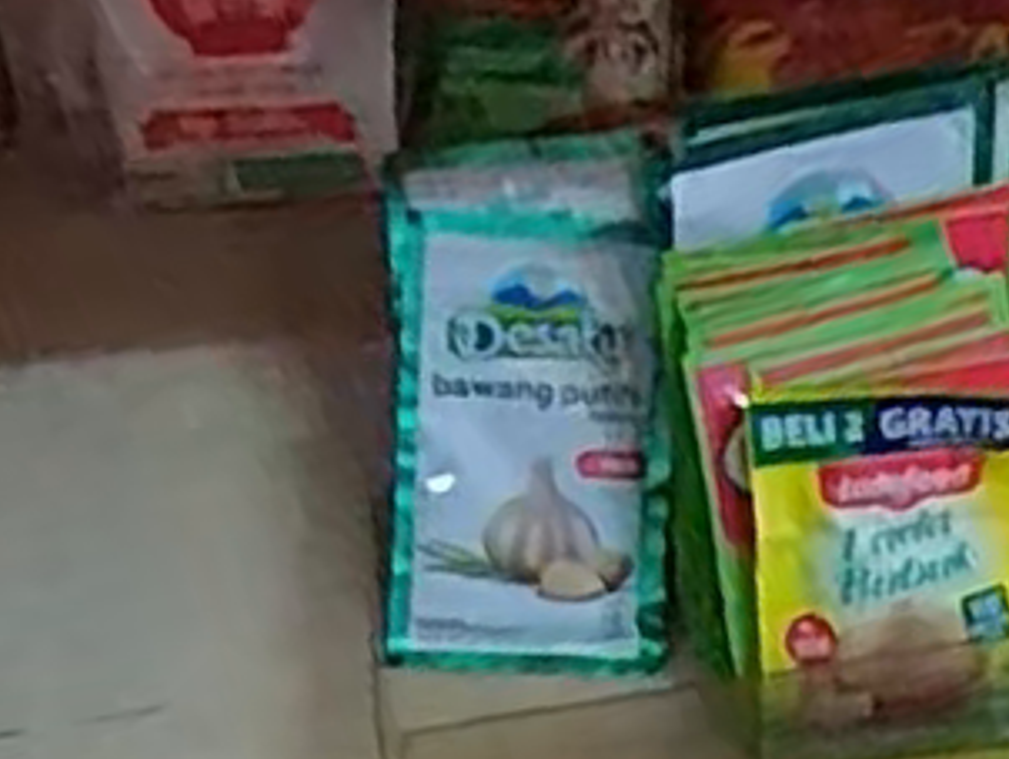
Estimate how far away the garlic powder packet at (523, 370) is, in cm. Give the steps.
Edge pixels: (526, 142), (523, 671)
Physical span ≈ 12.4 cm
Span in pixels = √((526 − 523)² + (671 − 142)²) = 529 px
Focal length ≈ 1960 px
Depth = focal length × physical span / span in pixels = 1960 × 12.4 / 529 = 45.9 cm
